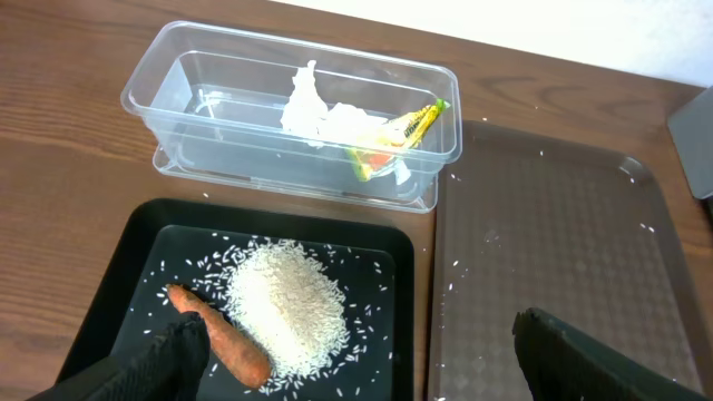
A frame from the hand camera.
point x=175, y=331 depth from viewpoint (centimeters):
8.0
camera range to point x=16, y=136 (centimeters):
40.9
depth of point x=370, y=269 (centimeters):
38.0
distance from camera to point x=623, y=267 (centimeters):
42.1
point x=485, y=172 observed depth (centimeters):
46.6
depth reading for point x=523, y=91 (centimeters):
55.8
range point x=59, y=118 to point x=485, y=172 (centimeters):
52.6
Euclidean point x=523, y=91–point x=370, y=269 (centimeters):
38.4
